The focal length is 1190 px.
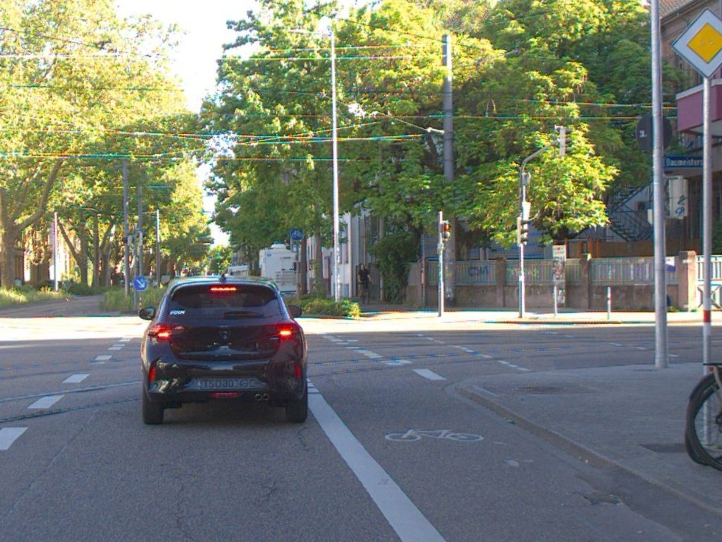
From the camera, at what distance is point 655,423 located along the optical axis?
11.3 metres

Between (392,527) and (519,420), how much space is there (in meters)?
5.44

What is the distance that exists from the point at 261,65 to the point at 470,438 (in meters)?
36.7

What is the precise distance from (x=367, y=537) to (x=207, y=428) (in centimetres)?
485

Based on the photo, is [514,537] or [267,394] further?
[267,394]

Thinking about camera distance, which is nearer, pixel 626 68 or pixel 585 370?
pixel 585 370

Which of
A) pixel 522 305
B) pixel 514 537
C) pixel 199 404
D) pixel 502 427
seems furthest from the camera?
pixel 522 305

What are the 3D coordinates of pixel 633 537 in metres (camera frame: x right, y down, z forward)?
(1.58, 1.48, 7.11)

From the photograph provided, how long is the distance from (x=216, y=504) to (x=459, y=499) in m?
1.67

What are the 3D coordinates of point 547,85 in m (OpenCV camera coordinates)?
(6.85, -6.56, 44.97)

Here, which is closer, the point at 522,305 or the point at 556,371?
the point at 556,371

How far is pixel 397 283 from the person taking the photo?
53125mm

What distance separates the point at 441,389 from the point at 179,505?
7.88 metres

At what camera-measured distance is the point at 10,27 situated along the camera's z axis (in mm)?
71884

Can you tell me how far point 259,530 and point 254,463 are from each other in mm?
2374

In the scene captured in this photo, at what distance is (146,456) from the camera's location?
9.96 meters

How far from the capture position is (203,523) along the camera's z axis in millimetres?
7224

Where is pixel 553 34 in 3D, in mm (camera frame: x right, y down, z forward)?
(8934, -10481, 56678)

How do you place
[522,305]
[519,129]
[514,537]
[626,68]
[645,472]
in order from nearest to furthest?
1. [514,537]
2. [645,472]
3. [522,305]
4. [519,129]
5. [626,68]

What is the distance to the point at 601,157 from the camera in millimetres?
47499

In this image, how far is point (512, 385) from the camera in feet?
49.2

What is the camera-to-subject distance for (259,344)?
11250mm

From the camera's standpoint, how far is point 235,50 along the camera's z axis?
156 feet
